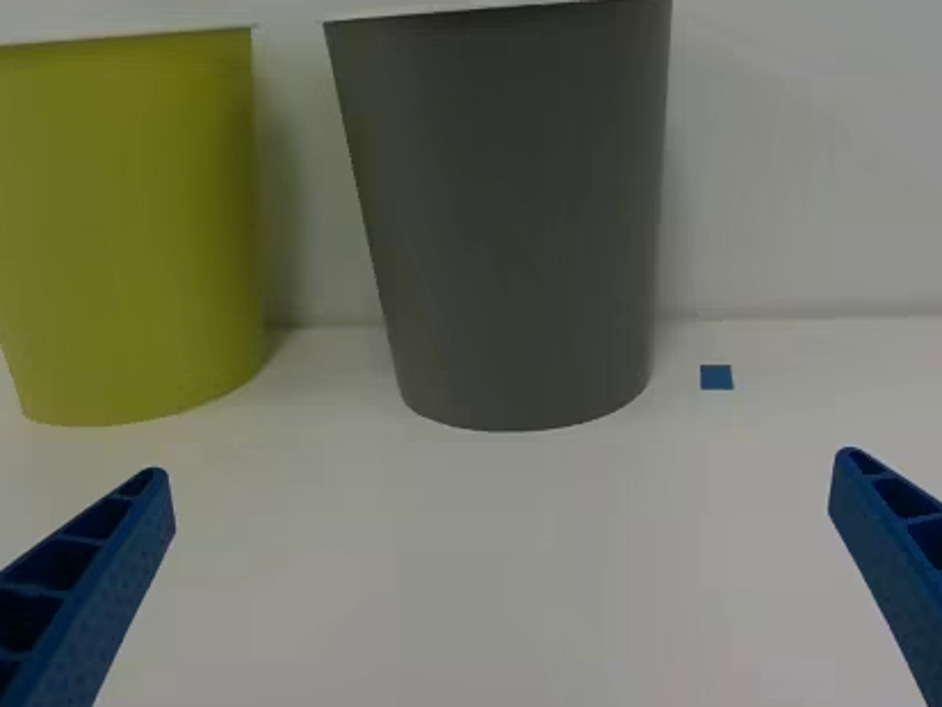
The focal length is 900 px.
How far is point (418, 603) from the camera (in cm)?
35.2
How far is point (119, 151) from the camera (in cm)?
48.9
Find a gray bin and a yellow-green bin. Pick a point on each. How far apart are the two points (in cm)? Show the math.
Gray bin: at (512, 206), depth: about 45.2 cm
Yellow-green bin: at (112, 231), depth: about 50.3 cm
Difference across the image: about 22.5 cm
Depth difference = 50.3 - 45.2 = 5.1 cm
Straight-line distance = sqrt(difference across the image^2 + depth difference^2) = sqrt(22.5^2 + 5.1^2) = 23.1 cm
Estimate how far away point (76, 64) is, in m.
0.463
